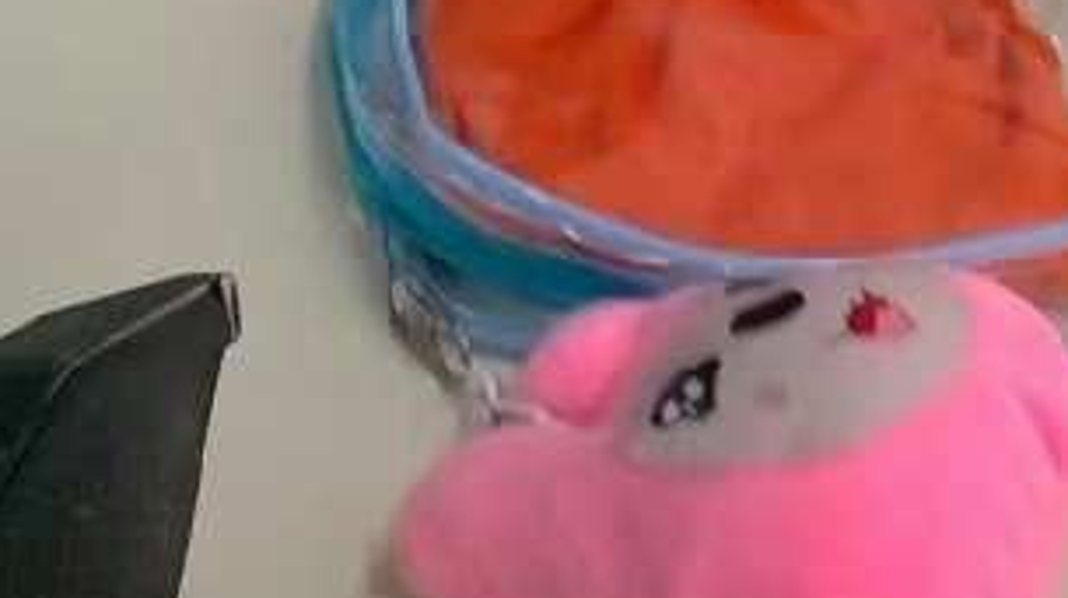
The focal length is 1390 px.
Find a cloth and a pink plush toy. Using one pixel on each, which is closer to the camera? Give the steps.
Cloth: pixel (772, 71), depth ≈ 33.5 cm
Pink plush toy: pixel (779, 526), depth ≈ 17.0 cm
Depths: 17.0 < 33.5
Closer: pink plush toy
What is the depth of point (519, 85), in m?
0.320
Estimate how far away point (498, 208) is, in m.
0.273
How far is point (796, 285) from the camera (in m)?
0.205
